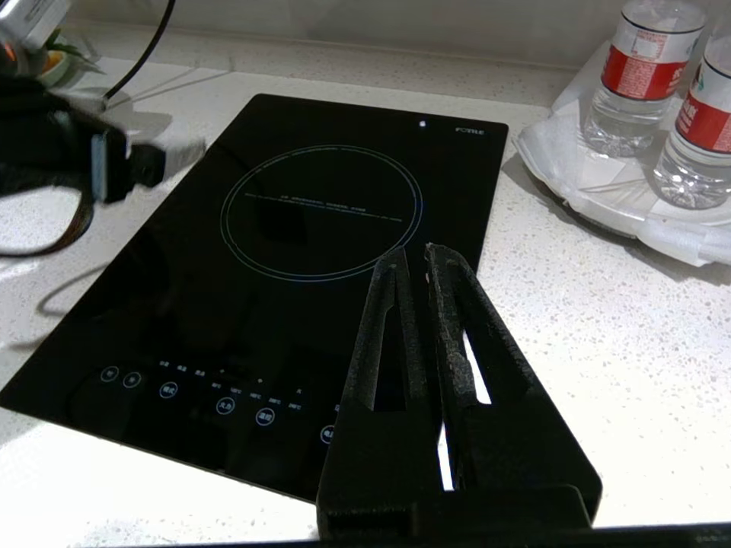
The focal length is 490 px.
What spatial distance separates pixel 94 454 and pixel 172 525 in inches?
3.04

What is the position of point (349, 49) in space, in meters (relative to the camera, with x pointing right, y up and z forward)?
(-0.020, 0.273, 0.598)

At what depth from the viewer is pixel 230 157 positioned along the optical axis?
528 mm

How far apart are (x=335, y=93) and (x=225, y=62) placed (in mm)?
169

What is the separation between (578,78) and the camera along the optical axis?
50.4cm

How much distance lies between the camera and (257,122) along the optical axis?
56.6cm

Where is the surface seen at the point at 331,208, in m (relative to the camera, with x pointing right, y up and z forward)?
(-0.032, 0.061, 0.462)

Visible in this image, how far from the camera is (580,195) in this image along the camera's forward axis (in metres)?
0.41

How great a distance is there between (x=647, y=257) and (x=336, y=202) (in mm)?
280

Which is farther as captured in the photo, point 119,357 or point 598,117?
point 598,117

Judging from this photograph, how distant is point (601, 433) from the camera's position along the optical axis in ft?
1.03

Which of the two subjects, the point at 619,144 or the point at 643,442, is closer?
the point at 643,442

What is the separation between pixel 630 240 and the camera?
1.382ft

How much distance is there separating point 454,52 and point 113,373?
481mm

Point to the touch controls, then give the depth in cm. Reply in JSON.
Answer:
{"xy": [222, 396], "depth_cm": 34.4}

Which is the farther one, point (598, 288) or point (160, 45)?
point (160, 45)

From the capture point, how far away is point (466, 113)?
21.80 inches

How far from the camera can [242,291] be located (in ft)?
1.32
